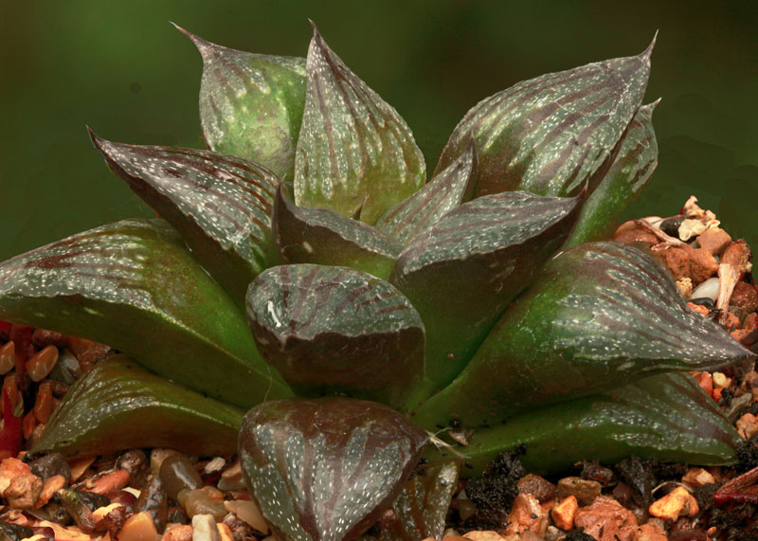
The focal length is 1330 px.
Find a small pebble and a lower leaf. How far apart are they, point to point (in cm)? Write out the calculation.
Small pebble: pixel (675, 505), depth ≈ 12.9 cm
Lower leaf: pixel (612, 430), depth ≈ 12.8 cm
Gap across the image ≈ 1.0 cm
Depth gap = 12.9 - 12.8 = 0.1 cm
Distance = sqrt(gap across the image^2 + depth gap^2) = sqrt(1.0^2 + 0.1^2) = 1.0 cm
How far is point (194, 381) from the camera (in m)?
0.135
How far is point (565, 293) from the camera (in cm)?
12.4
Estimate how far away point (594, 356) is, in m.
0.120
